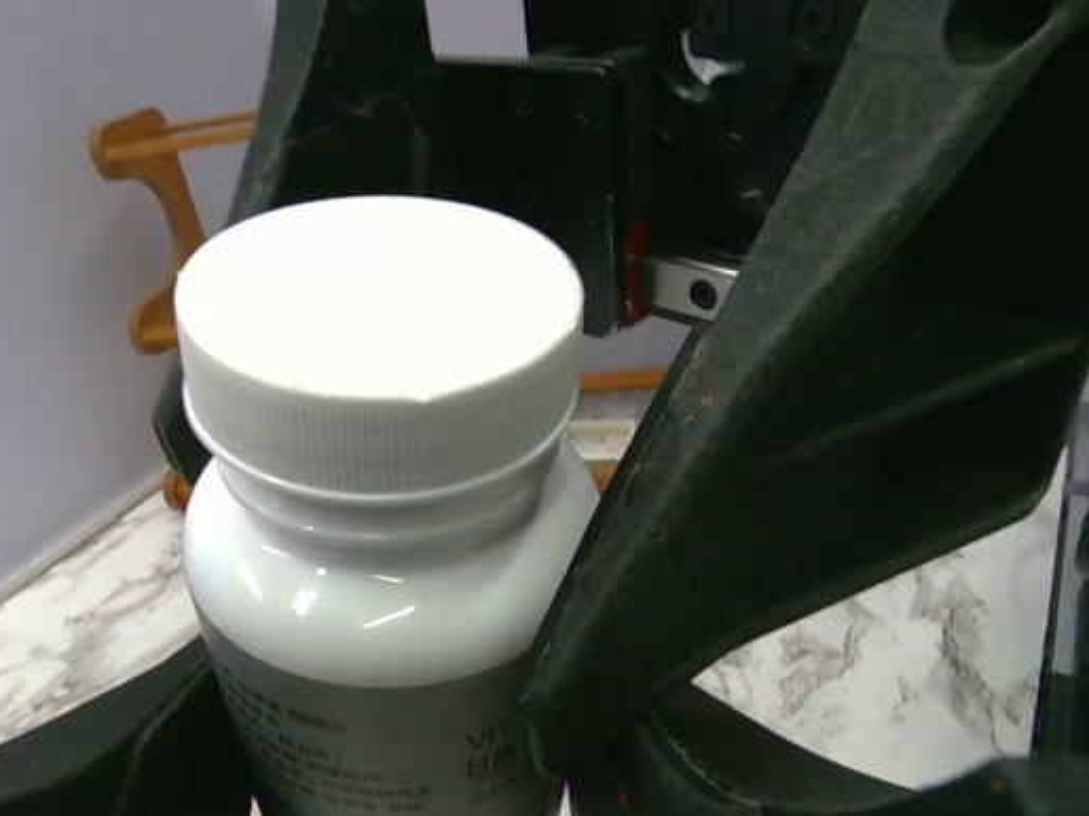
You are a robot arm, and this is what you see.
What's the white cap's width?
Answer: Approximately 1.4in.
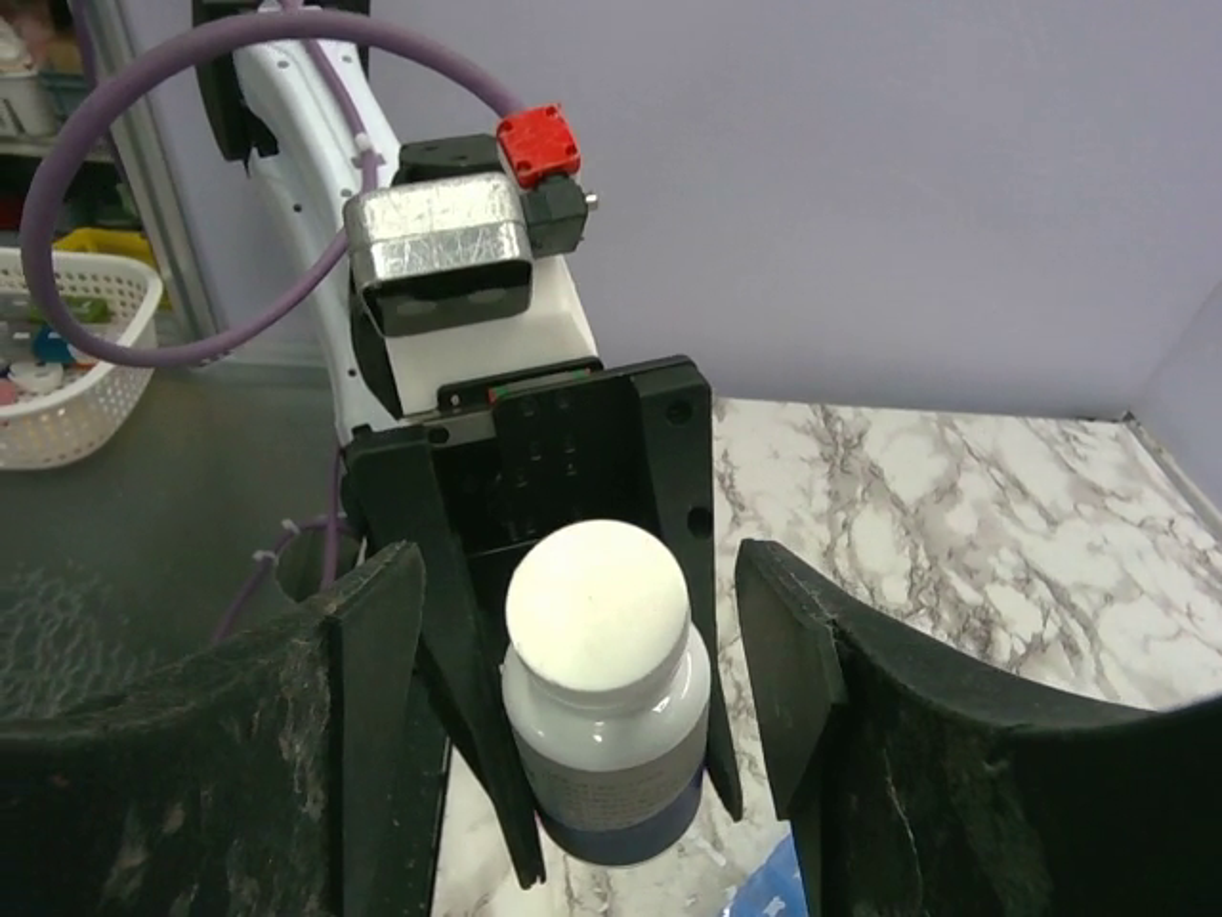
What's the bottle seen at <604, 677>'s width?
Answer: Approximately 1.9in.
